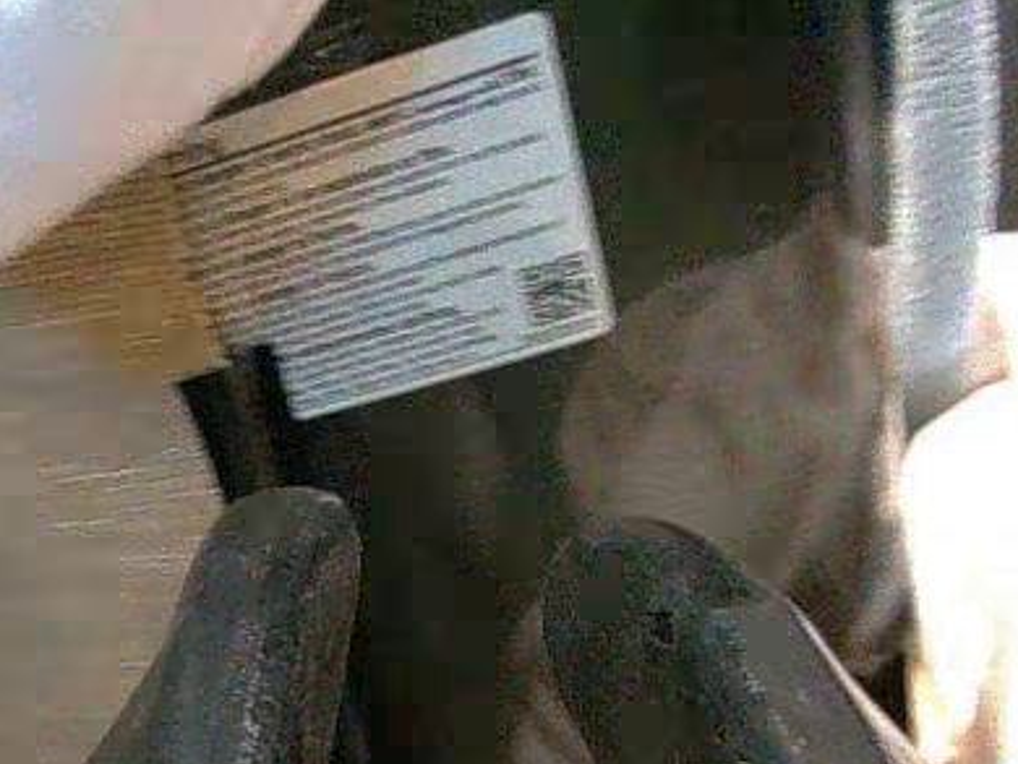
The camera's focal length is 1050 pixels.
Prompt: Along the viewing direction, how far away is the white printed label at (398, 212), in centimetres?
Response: Roughly 15.1 cm.

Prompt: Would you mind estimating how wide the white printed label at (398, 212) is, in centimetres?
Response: Around 5.8 cm across.

